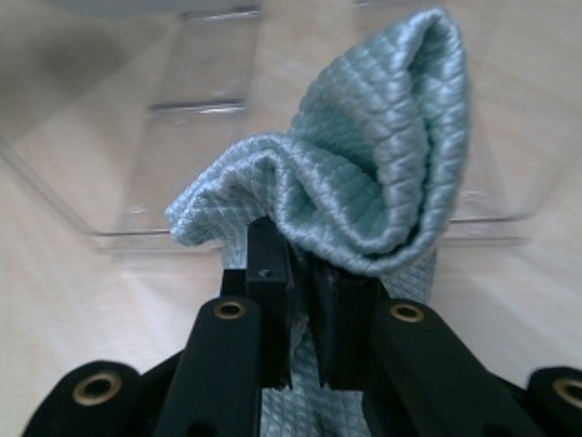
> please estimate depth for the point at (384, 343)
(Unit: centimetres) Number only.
6.4
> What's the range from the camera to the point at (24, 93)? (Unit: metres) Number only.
0.215
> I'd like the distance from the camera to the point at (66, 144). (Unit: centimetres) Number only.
18.7
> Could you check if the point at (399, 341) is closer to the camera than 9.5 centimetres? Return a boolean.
true
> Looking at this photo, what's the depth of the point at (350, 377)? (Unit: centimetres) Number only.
7.5
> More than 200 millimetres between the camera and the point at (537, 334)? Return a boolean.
false
